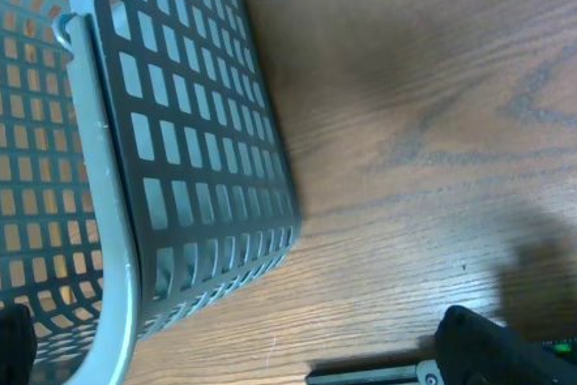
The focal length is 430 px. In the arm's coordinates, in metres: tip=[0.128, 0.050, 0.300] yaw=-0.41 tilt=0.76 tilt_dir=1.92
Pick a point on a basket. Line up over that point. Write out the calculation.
Basket: at (55, 59)
Where the gripper would land: (432, 243)
Offset right in the picture ≈ -0.353 m
Offset up in the picture ≈ 0.186 m
Picture right, in the arm's axes = (cos(yaw), sin(yaw)) = (cos(-0.41), sin(-0.41)) = (0.917, -0.399)
Picture up, in the arm's axes = (-sin(yaw), cos(yaw)) = (0.399, 0.917)
Move = offset right × picture right + offset up × picture up = -0.353 × (0.917, -0.399) + 0.186 × (0.399, 0.917) = (-0.249, 0.311) m
Target = tip + move = (0.128, 0.050) + (-0.249, 0.311) = (-0.121, 0.361) m
Distance to move = √((-0.249)² + 0.311²) = 0.398 m
Lined up to begin with (within 0.02 m)? 0.398 ≥ 0.02, so no
